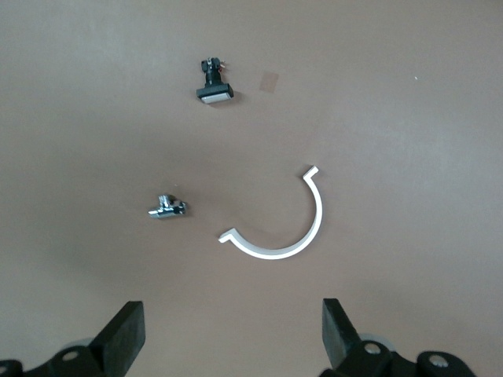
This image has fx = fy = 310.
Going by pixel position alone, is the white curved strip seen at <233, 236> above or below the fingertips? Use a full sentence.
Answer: The white curved strip seen at <233, 236> appears above the fingertips in the photo.
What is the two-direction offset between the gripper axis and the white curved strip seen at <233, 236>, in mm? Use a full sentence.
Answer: Aligning the claw with the white curved strip seen at <233, 236> in the gripper's own frame takes 24 mm left and 38 mm down.
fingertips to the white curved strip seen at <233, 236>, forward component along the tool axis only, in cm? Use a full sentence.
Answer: Along the gripper's pointing direction, the white curved strip seen at <233, 236> lies ahead of the fingertips by 32.8 cm.
